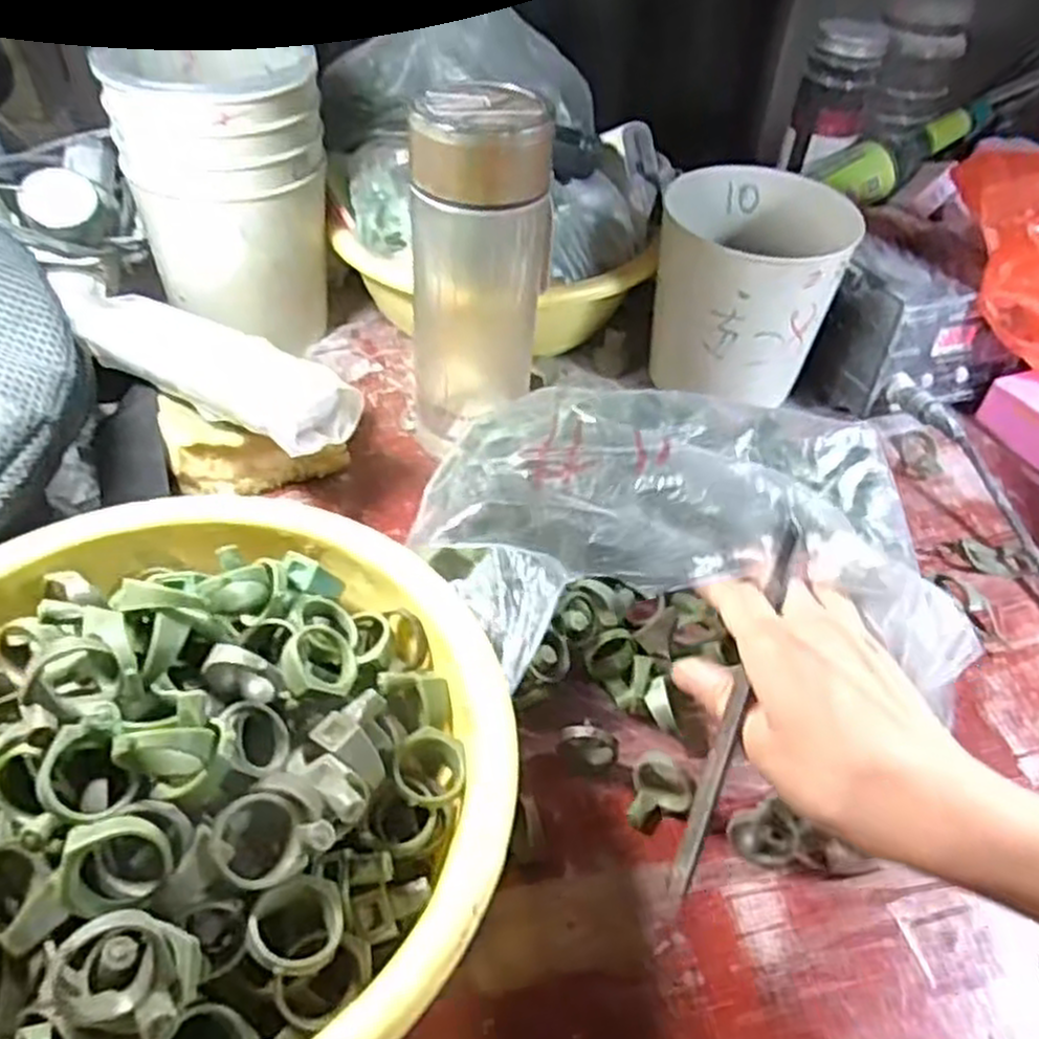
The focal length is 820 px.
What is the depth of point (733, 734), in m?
0.314
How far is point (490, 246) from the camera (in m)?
0.410
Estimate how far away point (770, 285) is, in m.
0.474
